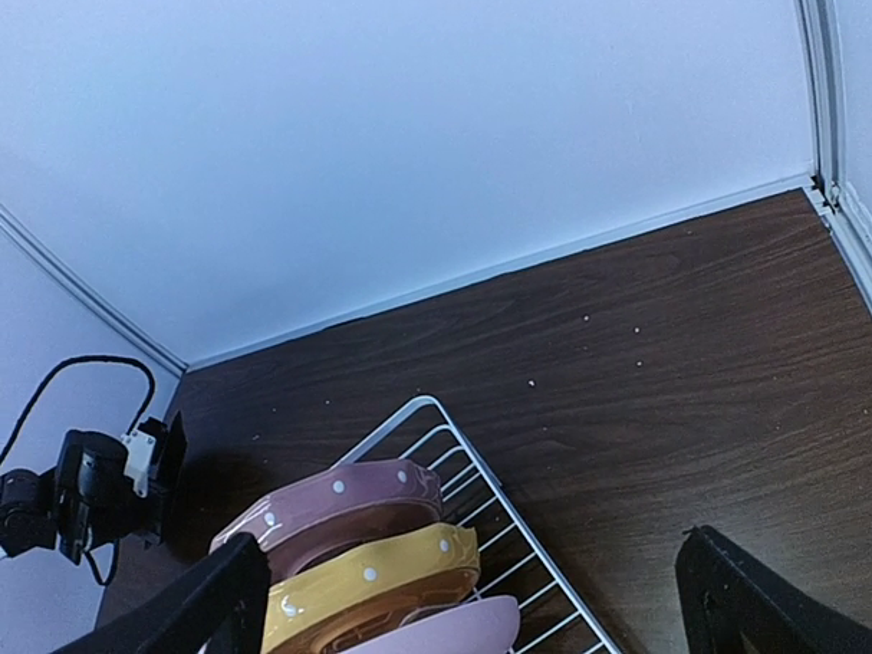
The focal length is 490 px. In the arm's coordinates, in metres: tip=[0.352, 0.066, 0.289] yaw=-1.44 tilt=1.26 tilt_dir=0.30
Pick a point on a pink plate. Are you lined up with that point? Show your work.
Pink plate: pixel (305, 523)
Going straight down, the gripper lands at: (669, 638)
Error right in the image ≈ -0.168 m
Error up in the image ≈ 0.068 m
Image right, in the arm's axes = (cos(yaw), sin(yaw)) = (cos(-1.44), sin(-1.44)) = (0.130, -0.991)
Image up, in the arm's axes = (-sin(yaw), cos(yaw)) = (0.991, 0.130)
Move = error right * image right + error up * image up = -0.168 * (0.130, -0.991) + 0.068 * (0.991, 0.130) = (0.046, 0.175) m
Target = tip + move = (0.352, 0.066) + (0.046, 0.175) = (0.398, 0.241) m
Length of the move = sqrt(0.046^2 + 0.175^2) = 0.181 m
Lined up (within 0.02 m)? 0.181 >= 0.02, so no
